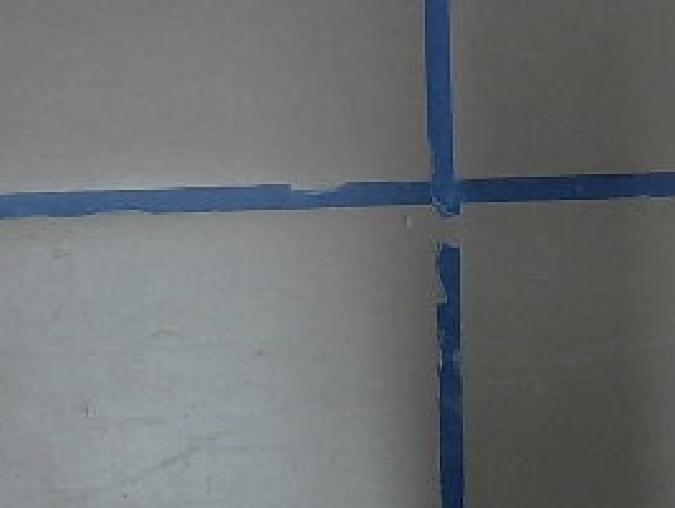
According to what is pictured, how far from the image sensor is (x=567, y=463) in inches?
19.46

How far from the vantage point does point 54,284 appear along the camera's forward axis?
19.18 inches

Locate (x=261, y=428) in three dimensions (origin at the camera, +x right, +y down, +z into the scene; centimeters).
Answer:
(-3.2, 7.3, 49.3)

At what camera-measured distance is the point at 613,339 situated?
48.8cm

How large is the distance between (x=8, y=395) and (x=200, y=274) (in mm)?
95

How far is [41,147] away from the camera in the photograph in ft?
1.577

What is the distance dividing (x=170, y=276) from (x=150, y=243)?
0.016 metres

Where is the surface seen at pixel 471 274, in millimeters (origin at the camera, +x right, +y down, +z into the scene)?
(56, 8, 485)

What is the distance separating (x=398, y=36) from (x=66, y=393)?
0.201 m

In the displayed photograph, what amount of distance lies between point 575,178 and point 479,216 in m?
0.042

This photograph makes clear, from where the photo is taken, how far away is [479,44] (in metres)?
0.474

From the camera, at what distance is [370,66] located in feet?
1.561

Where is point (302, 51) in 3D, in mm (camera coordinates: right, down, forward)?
(-14, -82, 475)

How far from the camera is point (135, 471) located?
0.496 m

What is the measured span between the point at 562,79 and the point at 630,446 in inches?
6.18

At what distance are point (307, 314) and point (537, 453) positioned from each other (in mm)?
114

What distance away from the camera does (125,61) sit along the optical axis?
1.563 feet

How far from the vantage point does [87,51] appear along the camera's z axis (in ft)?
1.561
